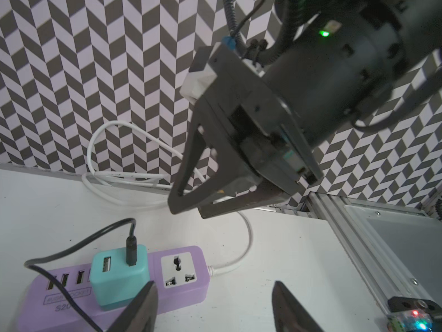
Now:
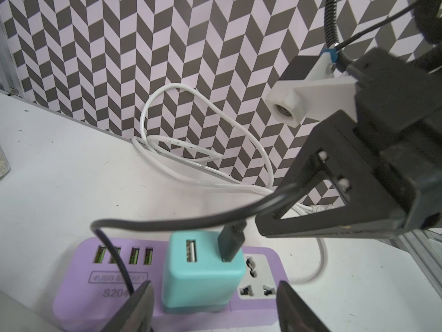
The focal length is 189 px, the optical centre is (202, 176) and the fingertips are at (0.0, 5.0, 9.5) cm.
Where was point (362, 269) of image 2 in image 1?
[283, 243]
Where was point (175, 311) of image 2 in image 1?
[111, 307]
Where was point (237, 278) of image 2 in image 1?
[141, 274]
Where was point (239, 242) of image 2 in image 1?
[133, 251]
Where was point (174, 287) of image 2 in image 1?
[97, 292]
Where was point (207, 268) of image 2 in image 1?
[118, 273]
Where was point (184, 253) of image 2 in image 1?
[101, 267]
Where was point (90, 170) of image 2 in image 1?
[43, 214]
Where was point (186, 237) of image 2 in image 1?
[104, 255]
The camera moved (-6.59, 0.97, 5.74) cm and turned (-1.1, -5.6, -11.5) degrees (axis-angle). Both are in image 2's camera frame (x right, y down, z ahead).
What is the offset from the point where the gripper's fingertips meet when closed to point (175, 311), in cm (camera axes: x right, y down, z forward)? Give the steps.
Same point in image 1: (111, 307)
Lens distortion: small
Corrected for the turn = (111, 307) rotated by (1.1, 5.6, 11.5) degrees = (111, 278)
Shift in x = 111 - 175 = -64 px
Pixels from centre = 111 - 202 = -91 px
Depth = (focal length · move right - pixels from centre · move ahead) / shift = (189 · (-6.59) - (-91) · 5.74) / (-64) = (-1245.51 - (-522.34)) / (-64) = -723.17 / (-64) = 11.3 cm
Right of the camera ≈ -1.7 cm
Down from the camera ≈ 7.5 cm
From the fingertips = (right, down, depth) - fingertips = (-1.7, 7.5, 11.3) - (0.0, 5.0, 9.5) = (-1.7, 2.5, 1.8) cm
Between the fingers? no
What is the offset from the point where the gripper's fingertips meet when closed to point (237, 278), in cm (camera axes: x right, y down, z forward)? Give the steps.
Same point in image 1: (141, 274)
Lens distortion: small
Corrected for the turn = (141, 274) rotated by (1.1, 5.6, 11.5) degrees = (144, 255)
Shift in x = 144 - 237 = -93 px
Pixels from centre = 144 - 202 = -58 px
Depth = (focal length · move right - pixels from centre · move ahead) / shift = (189 · (-6.59) - (-58) · 5.74) / (-93) = (-1245.51 - (-332.92)) / (-93) = -912.59 / (-93) = 9.8 cm
Right of the camera ≈ 1.8 cm
Down from the camera ≈ 4.9 cm
From the fingertips = (right, down, depth) - fingertips = (1.8, 4.9, 9.8) - (0.0, 5.0, 9.5) = (1.8, -0.1, 0.3) cm
Between the fingers? yes
